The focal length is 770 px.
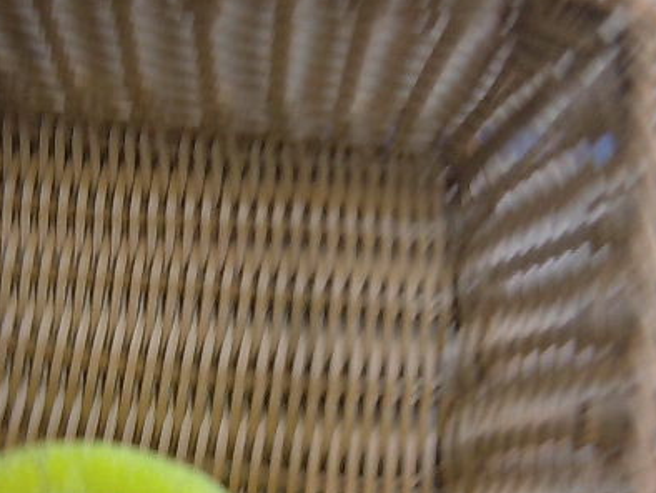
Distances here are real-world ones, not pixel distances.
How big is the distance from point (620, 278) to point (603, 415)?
36 mm

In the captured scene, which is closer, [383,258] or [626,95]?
[626,95]

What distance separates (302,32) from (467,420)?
13.0cm

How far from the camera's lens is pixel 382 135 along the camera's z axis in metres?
0.272

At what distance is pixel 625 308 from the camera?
209mm

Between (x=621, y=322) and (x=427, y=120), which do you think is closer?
(x=621, y=322)

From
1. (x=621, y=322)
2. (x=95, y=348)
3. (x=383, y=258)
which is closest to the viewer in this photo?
(x=621, y=322)

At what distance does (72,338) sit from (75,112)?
0.258 feet

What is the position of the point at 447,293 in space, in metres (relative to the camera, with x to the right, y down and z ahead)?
(0.040, 0.016, 0.267)

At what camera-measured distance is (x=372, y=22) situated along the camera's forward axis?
224 millimetres

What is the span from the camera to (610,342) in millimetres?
212

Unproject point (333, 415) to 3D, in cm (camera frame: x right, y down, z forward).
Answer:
(0.2, 5.5, 25.3)

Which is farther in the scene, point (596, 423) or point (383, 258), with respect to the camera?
point (383, 258)

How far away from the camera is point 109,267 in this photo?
0.256m

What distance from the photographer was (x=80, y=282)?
253mm

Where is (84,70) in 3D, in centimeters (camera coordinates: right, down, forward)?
(-7.8, -5.6, 24.4)

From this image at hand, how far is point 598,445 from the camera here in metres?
0.209

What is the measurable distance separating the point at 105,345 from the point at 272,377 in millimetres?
56

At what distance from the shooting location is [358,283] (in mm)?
265

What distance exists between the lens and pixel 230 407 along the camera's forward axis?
249 millimetres

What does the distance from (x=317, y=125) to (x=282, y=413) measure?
0.321 ft

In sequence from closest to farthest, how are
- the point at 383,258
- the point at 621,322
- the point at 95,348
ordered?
the point at 621,322, the point at 95,348, the point at 383,258

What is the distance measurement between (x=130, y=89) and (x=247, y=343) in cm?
9.3
